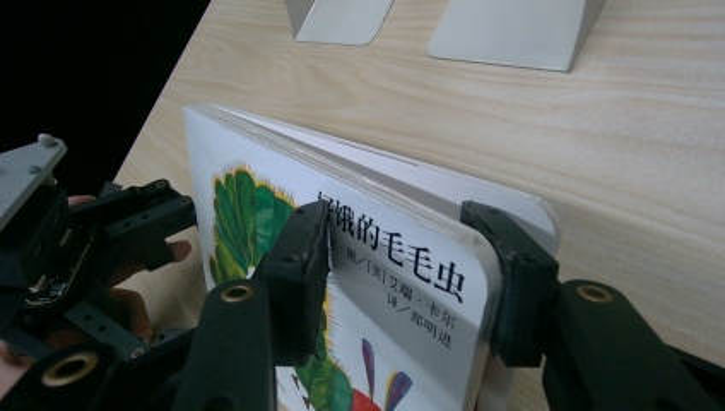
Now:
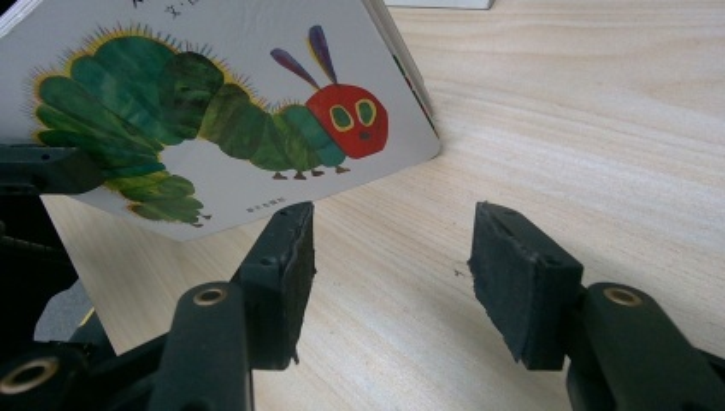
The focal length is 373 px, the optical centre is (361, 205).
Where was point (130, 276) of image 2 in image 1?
hidden
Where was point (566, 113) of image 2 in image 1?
[690, 224]
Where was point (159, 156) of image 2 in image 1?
hidden
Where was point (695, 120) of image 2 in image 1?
out of view
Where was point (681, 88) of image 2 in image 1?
out of view
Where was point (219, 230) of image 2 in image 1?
hidden
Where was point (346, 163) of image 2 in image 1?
hidden
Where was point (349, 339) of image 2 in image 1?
out of view
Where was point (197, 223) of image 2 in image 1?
hidden
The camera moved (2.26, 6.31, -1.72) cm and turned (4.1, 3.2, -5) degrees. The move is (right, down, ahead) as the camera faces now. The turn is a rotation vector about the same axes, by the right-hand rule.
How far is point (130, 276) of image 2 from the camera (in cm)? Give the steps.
Match in image 1: hidden, so can't triangulate
Depth by eye: about 25.1 cm
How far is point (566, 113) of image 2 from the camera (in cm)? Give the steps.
Match in image 1: (690, 224)
Lens distortion: small
Corrected for the turn = (690, 224) rotated by (-4.1, -3.2, 5) degrees = (653, 276)
Shift in y = 276 - 113 = 163 px
Pixels from centre = 276 - 205 = 71 px
Depth = (focal length * move down - pixels from centre * move ahead) / shift = (373 * 6.31 - 71 * (-1.72)) / 163 = (2353.63 - (-122.12)) / 163 = 2475.75 / 163 = 15.2 cm
